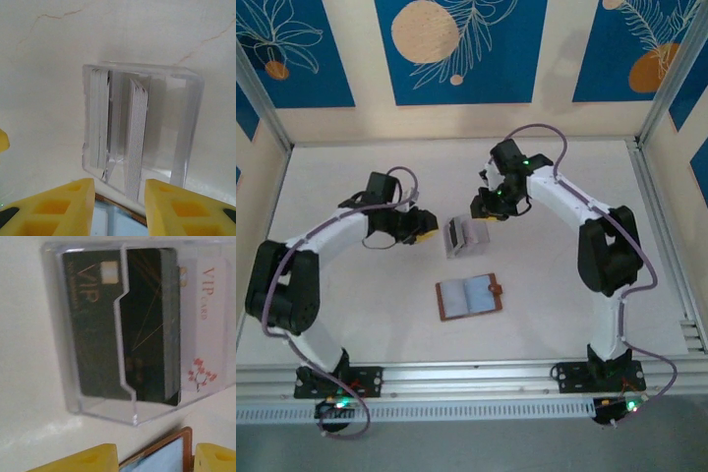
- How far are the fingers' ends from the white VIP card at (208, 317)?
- 0.100 m
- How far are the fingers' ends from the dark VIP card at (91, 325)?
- 0.087 m
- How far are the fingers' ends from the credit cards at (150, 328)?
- 0.073 m
